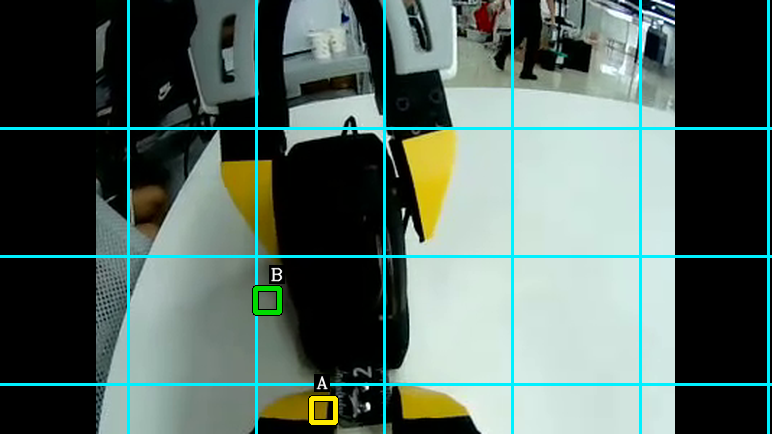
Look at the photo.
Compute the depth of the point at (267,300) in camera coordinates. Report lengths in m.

0.16

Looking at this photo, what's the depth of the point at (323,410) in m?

0.08

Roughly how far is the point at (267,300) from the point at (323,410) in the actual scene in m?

0.10

